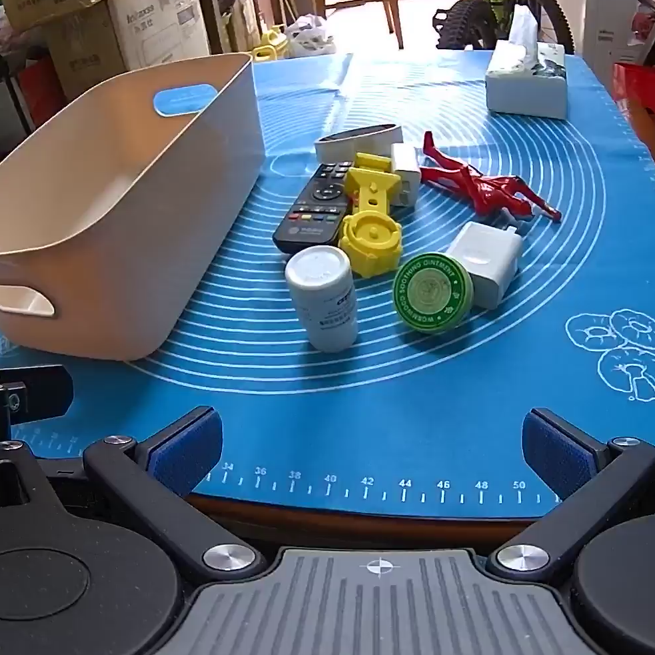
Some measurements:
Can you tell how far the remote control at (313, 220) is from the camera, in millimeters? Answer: 366 mm
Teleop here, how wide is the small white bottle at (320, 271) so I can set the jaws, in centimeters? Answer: 3.5 cm
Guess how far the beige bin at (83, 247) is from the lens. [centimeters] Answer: 23.1 cm
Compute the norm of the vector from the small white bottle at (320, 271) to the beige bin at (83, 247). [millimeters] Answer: 132 mm
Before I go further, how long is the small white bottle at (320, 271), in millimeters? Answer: 64 mm
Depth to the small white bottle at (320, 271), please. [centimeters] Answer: 27.1 cm
